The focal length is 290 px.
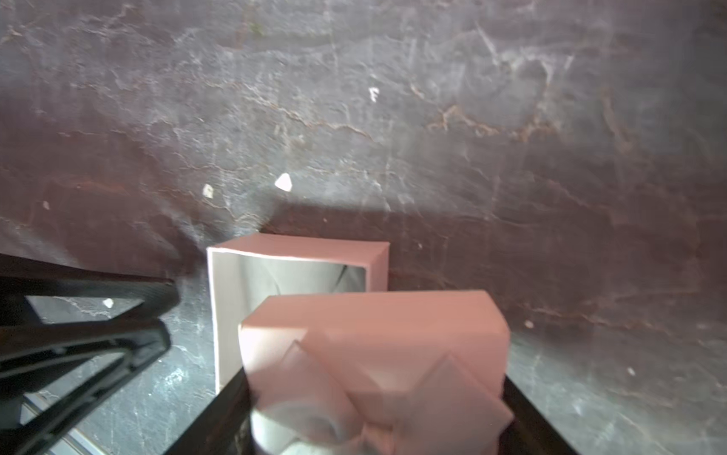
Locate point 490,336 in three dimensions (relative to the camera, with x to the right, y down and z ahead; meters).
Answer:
(0.032, 0.025, 0.073)

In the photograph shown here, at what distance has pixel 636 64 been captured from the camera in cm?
9.7

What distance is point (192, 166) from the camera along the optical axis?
159 mm

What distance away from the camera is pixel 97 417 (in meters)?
0.220

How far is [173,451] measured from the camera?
64 millimetres

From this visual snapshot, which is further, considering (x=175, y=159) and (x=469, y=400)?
(x=175, y=159)

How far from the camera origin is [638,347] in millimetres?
111

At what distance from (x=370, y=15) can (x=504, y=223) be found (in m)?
0.100

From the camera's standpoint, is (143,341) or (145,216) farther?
(145,216)

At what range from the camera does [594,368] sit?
11.7cm

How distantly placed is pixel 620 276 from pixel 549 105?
0.217 ft

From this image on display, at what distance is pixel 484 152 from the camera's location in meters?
0.116

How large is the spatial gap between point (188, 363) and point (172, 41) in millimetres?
176

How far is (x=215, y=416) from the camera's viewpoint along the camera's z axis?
0.073 meters

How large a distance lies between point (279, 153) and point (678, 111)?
15.7 centimetres

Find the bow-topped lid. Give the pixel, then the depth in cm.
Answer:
[372, 318], 8.0 cm

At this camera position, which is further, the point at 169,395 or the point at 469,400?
the point at 169,395

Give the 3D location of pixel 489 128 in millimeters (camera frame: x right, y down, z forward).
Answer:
(51, -37, 114)
